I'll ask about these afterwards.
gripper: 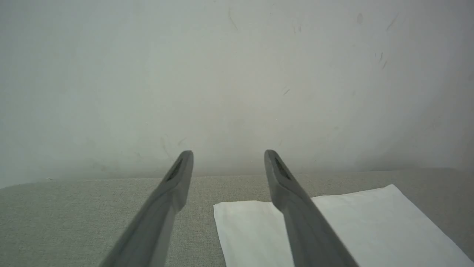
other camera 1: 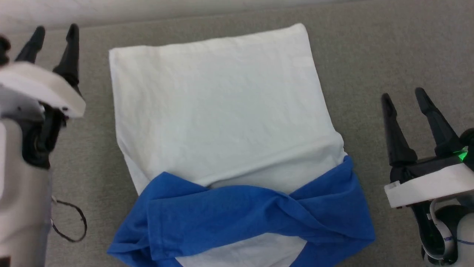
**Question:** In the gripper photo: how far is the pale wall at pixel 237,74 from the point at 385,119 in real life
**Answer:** 35.0 cm.

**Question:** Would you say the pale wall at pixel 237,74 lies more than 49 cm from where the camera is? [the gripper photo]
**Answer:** No.

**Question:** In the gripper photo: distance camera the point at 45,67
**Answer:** 26.7 cm.

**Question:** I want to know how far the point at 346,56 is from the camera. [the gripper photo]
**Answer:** 29.6 cm.

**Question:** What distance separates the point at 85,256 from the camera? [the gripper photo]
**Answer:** 20.8 cm.

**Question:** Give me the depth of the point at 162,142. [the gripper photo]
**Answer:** 38.5 cm.

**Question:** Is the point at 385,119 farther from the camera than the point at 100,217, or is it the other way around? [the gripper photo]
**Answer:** The point at 385,119.

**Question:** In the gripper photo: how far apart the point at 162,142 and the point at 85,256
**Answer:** 21.8 cm.

